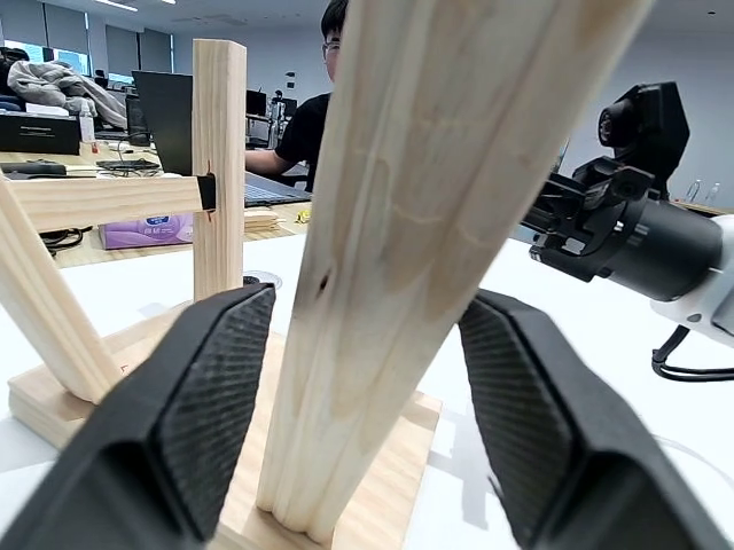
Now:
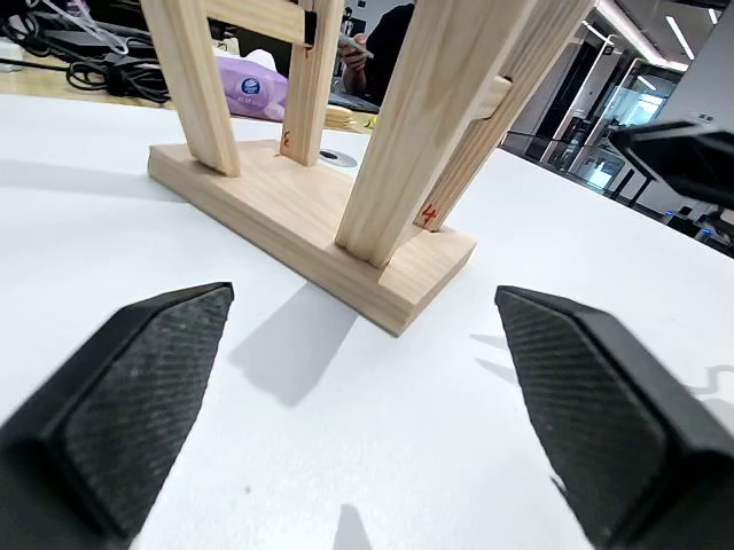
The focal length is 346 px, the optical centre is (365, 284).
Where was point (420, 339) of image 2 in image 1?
out of view
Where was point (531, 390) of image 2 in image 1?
on the gripper
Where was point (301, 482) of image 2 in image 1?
out of view
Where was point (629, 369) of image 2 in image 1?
on the gripper
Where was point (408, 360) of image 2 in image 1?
out of view
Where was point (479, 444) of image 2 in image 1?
out of view
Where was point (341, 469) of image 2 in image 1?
out of view
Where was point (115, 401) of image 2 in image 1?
on the gripper
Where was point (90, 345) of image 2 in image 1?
on the gripper
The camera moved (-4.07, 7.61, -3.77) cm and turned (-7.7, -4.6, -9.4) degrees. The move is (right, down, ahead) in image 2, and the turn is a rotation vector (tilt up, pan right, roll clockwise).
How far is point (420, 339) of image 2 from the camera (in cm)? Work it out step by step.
Same point in image 1: out of view, so can't triangulate
Estimated depth ≈ 20.9 cm
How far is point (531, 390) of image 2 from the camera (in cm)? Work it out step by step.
Same point in image 1: it moves with the camera, so can't triangulate
Estimated depth ≈ 8.2 cm
